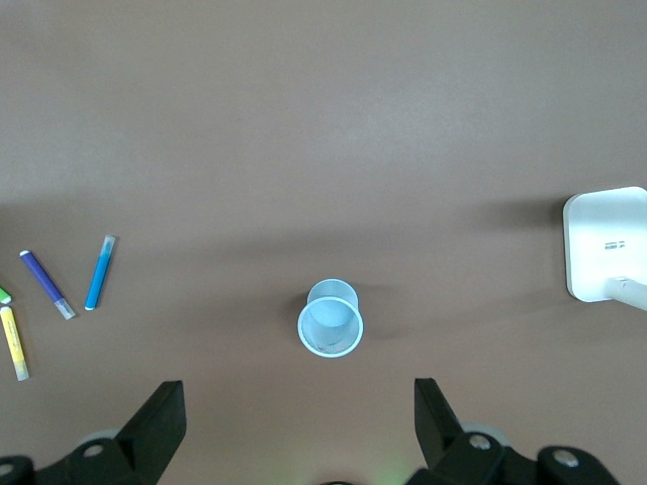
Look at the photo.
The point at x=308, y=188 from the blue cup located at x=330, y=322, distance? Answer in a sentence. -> Going straight from the point at x=308, y=188 to the blue cup located at x=330, y=322 covers 216 mm.
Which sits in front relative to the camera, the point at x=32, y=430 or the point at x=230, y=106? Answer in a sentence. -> Of the point at x=32, y=430 and the point at x=230, y=106, the one in front from the camera's view is the point at x=230, y=106.
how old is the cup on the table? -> The photo doesn't show how old the cup is, so I can't tell.
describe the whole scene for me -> A light blue cup sits near the middle of a plain grayish-brown surface, with a few markers at the left edge and a white object with rounded corners at the right. Two black gripper fingers reach in from the bottom of the frame. Most of the surface is otherwise empty.
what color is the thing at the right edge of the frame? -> It's white.
